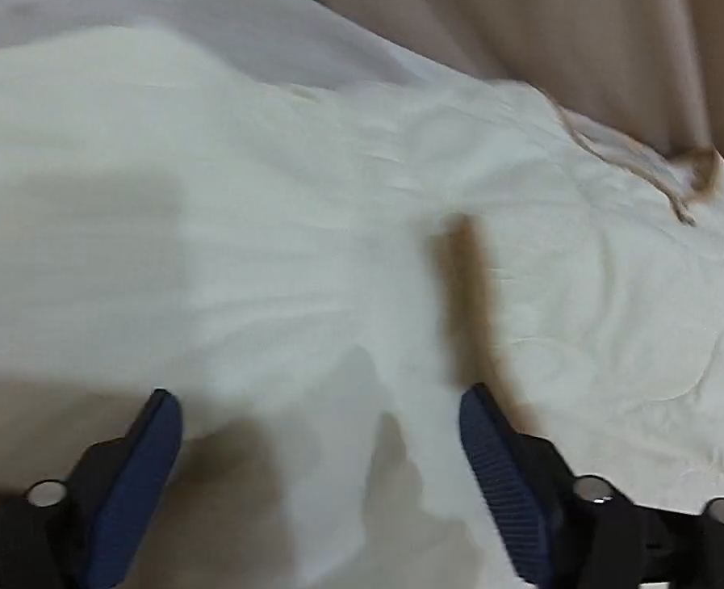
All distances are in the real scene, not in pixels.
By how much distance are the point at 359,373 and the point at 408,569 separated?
0.238 feet

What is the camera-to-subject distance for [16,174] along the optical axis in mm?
167

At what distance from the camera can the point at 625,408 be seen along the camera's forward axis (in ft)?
0.675

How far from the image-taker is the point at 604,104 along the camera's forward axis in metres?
0.338

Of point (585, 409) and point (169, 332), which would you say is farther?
point (585, 409)

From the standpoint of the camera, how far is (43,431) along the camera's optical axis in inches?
5.05

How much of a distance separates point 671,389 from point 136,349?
0.804 feet

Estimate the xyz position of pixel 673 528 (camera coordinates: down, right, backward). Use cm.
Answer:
(4.5, 6.0, -7.3)

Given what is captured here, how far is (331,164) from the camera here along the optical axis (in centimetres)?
24.0

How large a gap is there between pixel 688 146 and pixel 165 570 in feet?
1.532

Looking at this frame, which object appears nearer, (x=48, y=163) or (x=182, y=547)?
(x=182, y=547)

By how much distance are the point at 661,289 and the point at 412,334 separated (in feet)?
0.500

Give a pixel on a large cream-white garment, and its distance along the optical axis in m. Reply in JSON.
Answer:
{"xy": [239, 237], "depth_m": 0.195}

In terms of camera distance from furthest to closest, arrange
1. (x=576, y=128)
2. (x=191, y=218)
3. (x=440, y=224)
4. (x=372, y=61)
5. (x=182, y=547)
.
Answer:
(x=576, y=128) → (x=372, y=61) → (x=440, y=224) → (x=191, y=218) → (x=182, y=547)

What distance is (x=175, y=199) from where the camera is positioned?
194 mm

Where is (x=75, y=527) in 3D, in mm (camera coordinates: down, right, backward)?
(39, -45, -64)

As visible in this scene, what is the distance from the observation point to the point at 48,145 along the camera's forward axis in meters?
0.178

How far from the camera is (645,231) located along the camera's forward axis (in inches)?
10.36
